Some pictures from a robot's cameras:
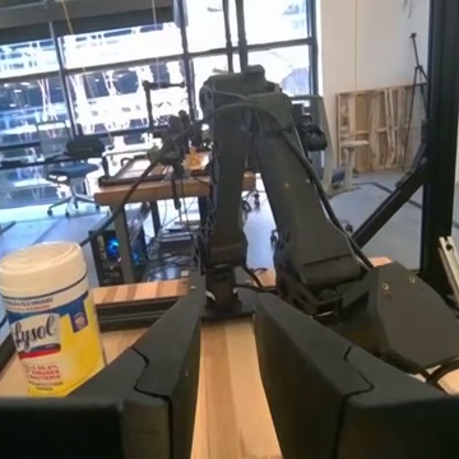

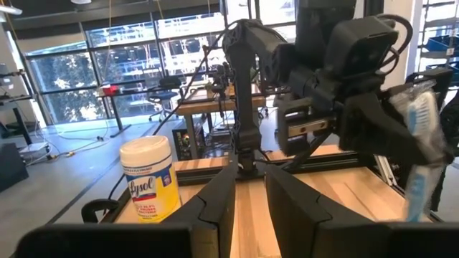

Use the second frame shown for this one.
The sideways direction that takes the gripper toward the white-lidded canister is left.
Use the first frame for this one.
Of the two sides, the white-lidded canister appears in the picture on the left.
